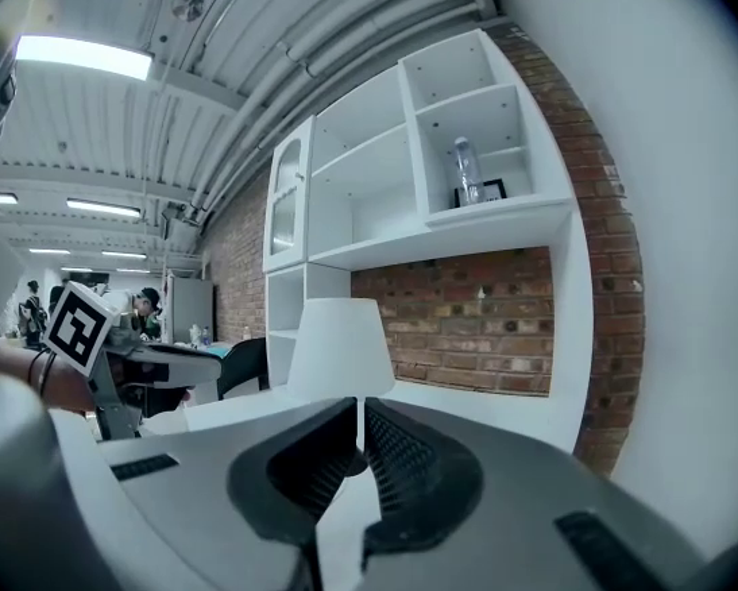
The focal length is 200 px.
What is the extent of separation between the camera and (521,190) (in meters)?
0.484

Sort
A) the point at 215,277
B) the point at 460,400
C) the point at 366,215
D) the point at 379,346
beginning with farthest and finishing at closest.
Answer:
the point at 215,277 > the point at 366,215 > the point at 460,400 > the point at 379,346

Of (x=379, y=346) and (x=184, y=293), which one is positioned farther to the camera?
(x=184, y=293)

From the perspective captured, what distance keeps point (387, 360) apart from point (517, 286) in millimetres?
478

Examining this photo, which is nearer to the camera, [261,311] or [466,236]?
[466,236]

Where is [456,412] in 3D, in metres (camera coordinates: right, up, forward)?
(0.275, -0.363, 0.561)

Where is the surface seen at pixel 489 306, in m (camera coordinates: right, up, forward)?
(0.379, -0.035, 0.597)

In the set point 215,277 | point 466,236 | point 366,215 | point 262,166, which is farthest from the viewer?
point 215,277

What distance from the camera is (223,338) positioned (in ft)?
6.744

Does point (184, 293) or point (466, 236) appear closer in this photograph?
point (466, 236)

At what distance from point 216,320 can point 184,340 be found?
0.482 meters

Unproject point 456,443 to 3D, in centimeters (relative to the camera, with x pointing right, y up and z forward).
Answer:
(3.1, -5.2, 6.0)

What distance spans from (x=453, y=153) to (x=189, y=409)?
120.9 cm

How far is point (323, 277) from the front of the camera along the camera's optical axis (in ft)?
2.306

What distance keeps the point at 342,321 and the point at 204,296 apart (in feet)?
8.677

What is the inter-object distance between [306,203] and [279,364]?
65.4cm

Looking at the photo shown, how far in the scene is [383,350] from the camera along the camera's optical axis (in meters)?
0.363

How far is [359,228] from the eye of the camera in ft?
2.729

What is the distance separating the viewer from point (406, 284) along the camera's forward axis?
76.9 cm

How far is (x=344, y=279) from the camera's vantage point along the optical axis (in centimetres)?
79.9

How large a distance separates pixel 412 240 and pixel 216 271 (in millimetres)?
2769

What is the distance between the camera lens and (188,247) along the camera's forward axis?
3.393 meters

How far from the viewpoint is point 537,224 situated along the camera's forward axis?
0.337 m
